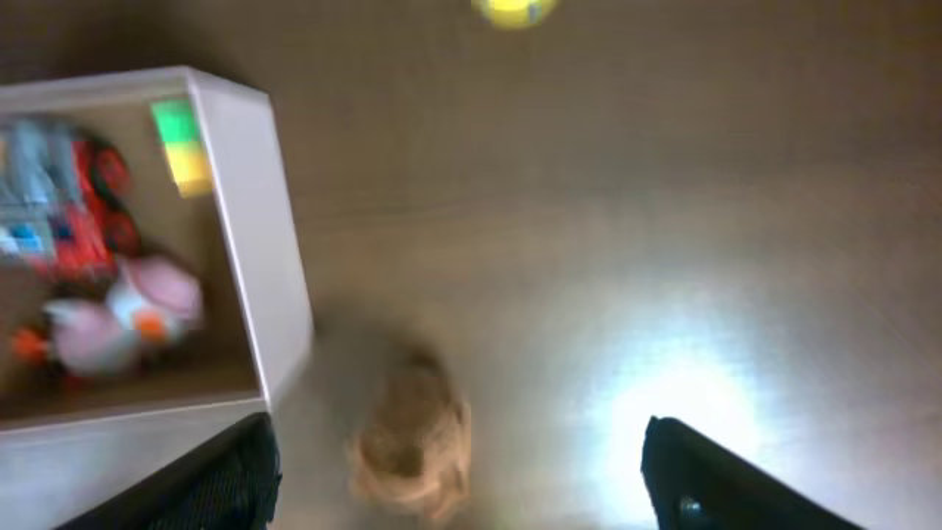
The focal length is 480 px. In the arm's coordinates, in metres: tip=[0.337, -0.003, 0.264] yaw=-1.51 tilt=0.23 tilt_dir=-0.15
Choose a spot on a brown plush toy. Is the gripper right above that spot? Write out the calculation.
Brown plush toy: pixel (409, 448)
Spot straight below the gripper: (451, 235)
Offset right in the picture ≈ -0.028 m
Offset up in the picture ≈ -0.125 m
Picture right, in the arm's axes = (cos(yaw), sin(yaw)) = (cos(-1.51), sin(-1.51)) = (0.061, -0.998)
Picture up, in the arm's axes = (-sin(yaw), cos(yaw)) = (0.998, 0.061)
Move = offset right × picture right + offset up × picture up = -0.028 × (0.061, -0.998) + (-0.125) × (0.998, 0.061) = (-0.126, 0.020) m
Target = tip + move = (0.337, -0.003) + (-0.126, 0.020) = (0.211, 0.017) m
Distance to move = √((-0.126)² + 0.020²) = 0.128 m
Lined up (within 0.02 m)? 0.128 ≥ 0.02, so no
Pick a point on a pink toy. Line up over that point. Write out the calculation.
Pink toy: pixel (106, 336)
Spot straight below the gripper: (451, 235)
Offset right in the picture ≈ -0.234 m
Offset up in the picture ≈ -0.062 m
Picture right, in the arm's axes = (cos(yaw), sin(yaw)) = (cos(-1.51), sin(-1.51)) = (0.061, -0.998)
Picture up, in the arm's axes = (-sin(yaw), cos(yaw)) = (0.998, 0.061)
Move = offset right × picture right + offset up × picture up = -0.234 × (0.061, -0.998) + (-0.062) × (0.998, 0.061) = (-0.076, 0.230) m
Target = tip + move = (0.337, -0.003) + (-0.076, 0.230) = (0.261, 0.227) m
Distance to move = √((-0.076)² + 0.230²) = 0.242 m
Lined up to begin with (within 0.02 m)? 0.242 ≥ 0.02, so no
